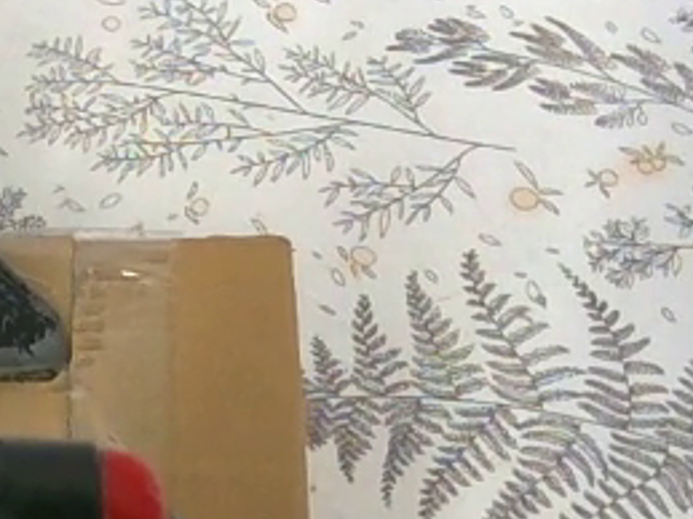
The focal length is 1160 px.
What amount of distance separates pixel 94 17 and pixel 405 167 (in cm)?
12.5

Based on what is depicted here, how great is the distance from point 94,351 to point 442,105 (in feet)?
0.683

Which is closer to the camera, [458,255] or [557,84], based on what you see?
[458,255]

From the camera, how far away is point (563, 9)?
17.36 inches

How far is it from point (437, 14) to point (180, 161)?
0.347 feet

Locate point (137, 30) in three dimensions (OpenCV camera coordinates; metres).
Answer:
(-0.076, -0.083, 0.424)

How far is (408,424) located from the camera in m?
0.369

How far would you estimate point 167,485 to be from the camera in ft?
0.749

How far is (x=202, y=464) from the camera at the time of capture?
0.759 feet

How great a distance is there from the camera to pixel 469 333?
38.4 cm

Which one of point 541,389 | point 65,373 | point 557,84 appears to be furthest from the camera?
point 557,84

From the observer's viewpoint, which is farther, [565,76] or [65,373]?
[565,76]

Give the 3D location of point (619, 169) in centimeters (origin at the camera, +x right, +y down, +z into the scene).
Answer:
(8.5, -2.8, 41.5)

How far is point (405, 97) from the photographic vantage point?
1.379 feet

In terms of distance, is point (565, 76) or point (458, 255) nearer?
point (458, 255)

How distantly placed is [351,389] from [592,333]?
0.076 meters

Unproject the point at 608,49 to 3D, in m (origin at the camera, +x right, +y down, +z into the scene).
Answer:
(0.085, -0.070, 0.435)

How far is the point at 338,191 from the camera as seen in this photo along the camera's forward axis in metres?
0.402

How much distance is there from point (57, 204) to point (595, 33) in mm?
193

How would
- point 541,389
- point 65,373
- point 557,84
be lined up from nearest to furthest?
1. point 65,373
2. point 541,389
3. point 557,84

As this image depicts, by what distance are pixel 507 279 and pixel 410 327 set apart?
0.115 ft

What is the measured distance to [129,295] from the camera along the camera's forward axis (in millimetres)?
250

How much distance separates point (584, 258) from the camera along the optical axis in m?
0.399
